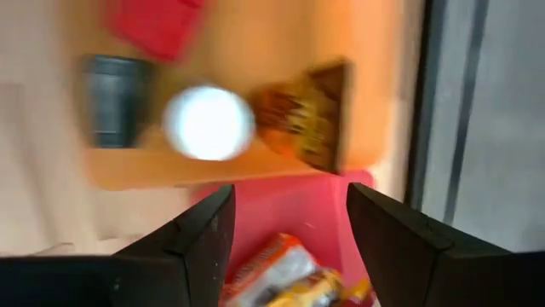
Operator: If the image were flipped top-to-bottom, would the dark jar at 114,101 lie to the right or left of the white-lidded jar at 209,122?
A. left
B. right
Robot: A
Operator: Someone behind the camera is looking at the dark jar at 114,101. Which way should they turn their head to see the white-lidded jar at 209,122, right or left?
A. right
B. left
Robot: A
